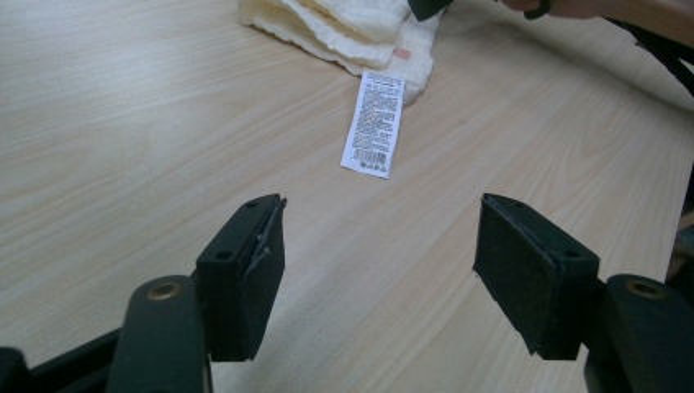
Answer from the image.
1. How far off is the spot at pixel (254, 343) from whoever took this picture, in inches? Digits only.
3.0
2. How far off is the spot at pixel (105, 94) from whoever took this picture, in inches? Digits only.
7.7
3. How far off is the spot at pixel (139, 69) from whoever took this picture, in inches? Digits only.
8.3
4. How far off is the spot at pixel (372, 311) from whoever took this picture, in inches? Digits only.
6.1
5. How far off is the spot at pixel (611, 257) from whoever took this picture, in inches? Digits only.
8.2
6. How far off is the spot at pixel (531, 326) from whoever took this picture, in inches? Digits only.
3.0
